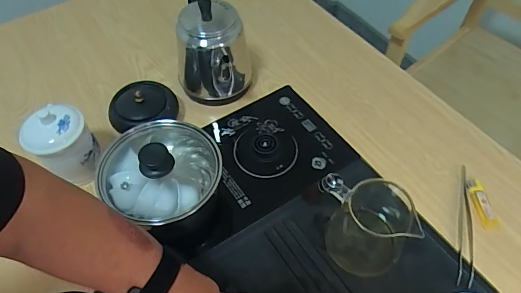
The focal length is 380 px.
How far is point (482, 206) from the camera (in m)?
0.55
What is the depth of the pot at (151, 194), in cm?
52.9
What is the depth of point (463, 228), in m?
0.54
